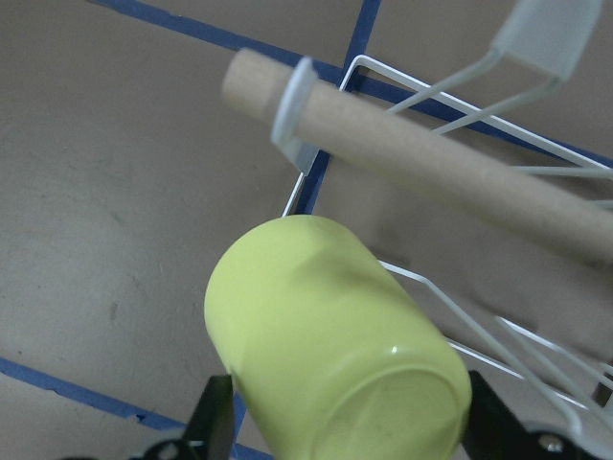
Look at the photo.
distance camera to the cup located at 326,335 - 116 millimetres
the surface at 315,221 vs the surface at 237,210 nearer camera - the surface at 315,221
the surface at 548,397 or the surface at 386,382 in front - the surface at 386,382
depth to the surface at 11,87 - 274 millimetres
lens-to-surface at 273,151 distance - 270 millimetres
